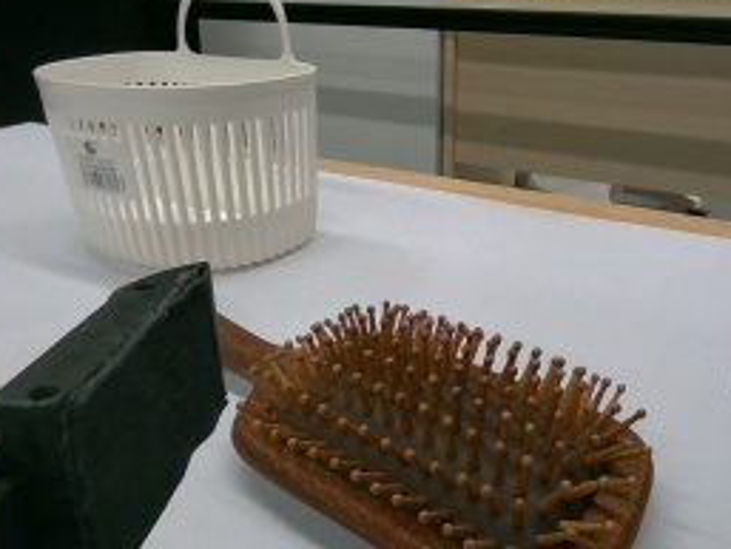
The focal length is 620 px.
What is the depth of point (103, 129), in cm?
29.8
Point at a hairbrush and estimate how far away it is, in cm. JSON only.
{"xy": [462, 450], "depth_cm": 16.9}
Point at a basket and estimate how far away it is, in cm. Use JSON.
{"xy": [180, 126], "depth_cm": 29.6}
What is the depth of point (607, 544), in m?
0.154
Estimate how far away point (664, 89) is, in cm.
132.1
